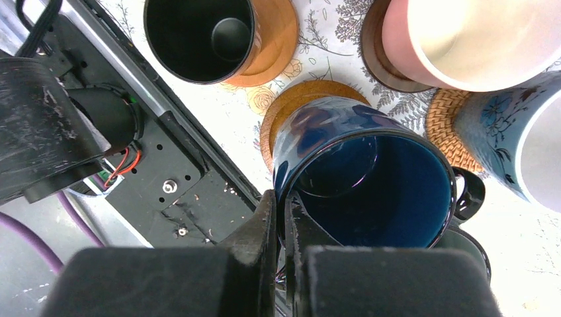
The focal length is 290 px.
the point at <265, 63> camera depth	249 millimetres
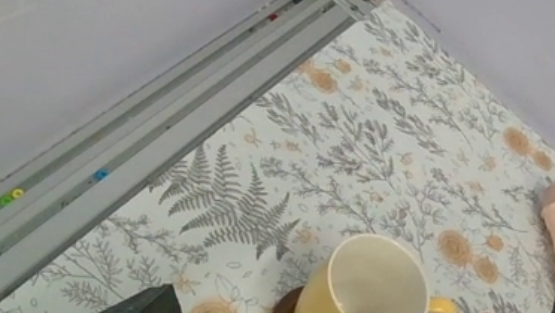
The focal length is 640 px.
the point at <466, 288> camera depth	604 millimetres
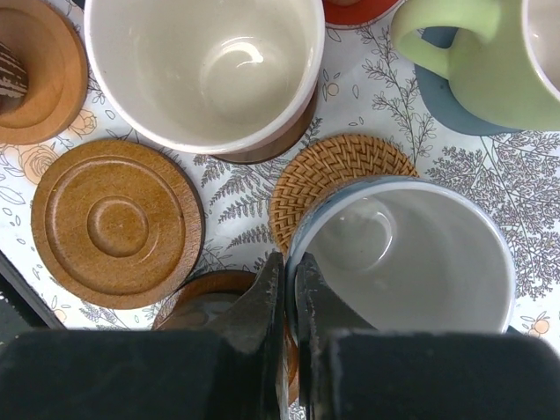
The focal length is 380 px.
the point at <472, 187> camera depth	238 millimetres
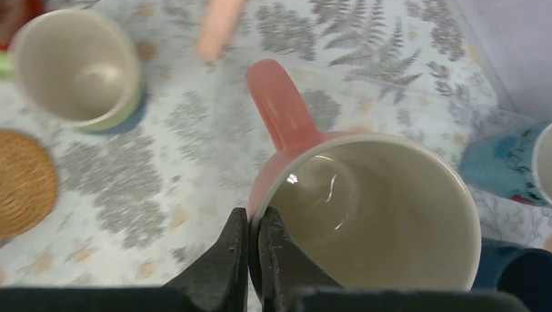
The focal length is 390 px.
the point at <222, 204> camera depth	393 millimetres
